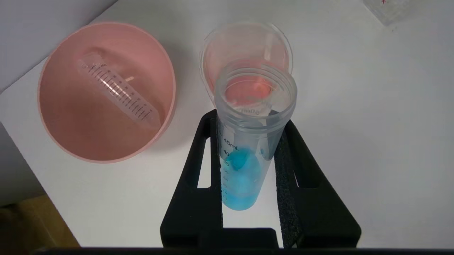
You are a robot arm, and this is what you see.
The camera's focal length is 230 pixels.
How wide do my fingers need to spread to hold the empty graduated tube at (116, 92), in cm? 2.7 centimeters
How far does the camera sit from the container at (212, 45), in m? I'd estimate 0.208 meters.
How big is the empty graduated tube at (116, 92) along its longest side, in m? Best guess, 0.109 meters.
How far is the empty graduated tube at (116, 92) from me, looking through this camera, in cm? The depth is 25.7 centimeters.
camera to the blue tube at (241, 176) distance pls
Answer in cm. It's 12.3 centimeters away.
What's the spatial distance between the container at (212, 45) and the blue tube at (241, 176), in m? It comes to 0.132 meters.
